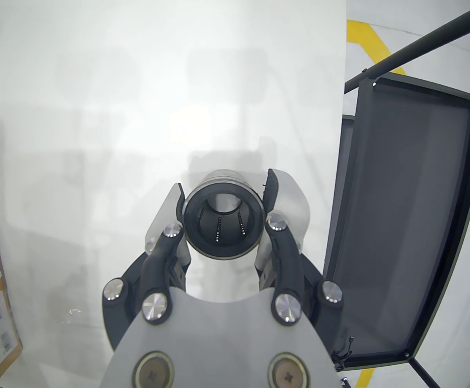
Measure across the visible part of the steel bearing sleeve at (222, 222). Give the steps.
Physical span: about 4.9 cm
Opposite edges: (217, 259), (230, 176)
Apparent span = sqrt((230 - 217)^2 + (259 - 176)^2) = 84 px
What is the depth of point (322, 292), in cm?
6.8
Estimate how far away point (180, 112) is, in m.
0.152
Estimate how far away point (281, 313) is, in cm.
5.5
